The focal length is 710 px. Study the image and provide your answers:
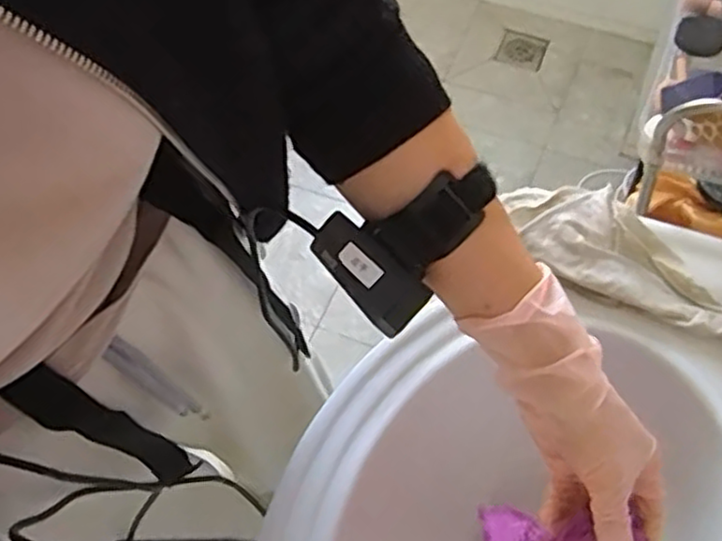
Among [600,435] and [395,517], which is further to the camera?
[395,517]

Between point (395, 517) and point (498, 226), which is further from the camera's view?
point (395, 517)

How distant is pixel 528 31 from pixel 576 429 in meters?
1.555

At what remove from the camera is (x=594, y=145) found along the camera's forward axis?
157.2 cm

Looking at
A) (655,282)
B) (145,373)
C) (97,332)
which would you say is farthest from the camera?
(655,282)

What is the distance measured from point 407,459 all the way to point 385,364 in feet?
0.515

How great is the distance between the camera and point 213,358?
22.44 inches

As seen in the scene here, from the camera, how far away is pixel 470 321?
0.399 m

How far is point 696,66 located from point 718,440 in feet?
1.250

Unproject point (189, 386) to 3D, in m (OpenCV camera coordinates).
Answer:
(-0.127, 0.087, 0.551)

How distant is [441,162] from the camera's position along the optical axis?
1.233ft

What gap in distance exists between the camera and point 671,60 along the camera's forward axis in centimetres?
66.2

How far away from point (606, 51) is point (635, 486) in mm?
1476

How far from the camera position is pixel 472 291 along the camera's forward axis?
38.9cm

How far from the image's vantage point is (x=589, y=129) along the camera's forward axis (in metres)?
1.586

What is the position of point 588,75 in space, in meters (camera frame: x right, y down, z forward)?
(0.540, -0.463, 1.637)

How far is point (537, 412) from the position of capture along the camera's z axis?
1.316ft

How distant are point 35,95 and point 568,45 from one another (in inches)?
65.85

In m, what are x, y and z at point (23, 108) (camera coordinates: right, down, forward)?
(-0.094, -0.046, 0.215)

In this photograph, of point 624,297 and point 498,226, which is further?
point 624,297

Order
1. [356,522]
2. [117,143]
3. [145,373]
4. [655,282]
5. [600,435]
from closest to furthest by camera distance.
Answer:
1. [117,143]
2. [600,435]
3. [145,373]
4. [655,282]
5. [356,522]

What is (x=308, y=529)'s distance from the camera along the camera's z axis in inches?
20.23

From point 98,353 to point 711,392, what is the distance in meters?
0.422
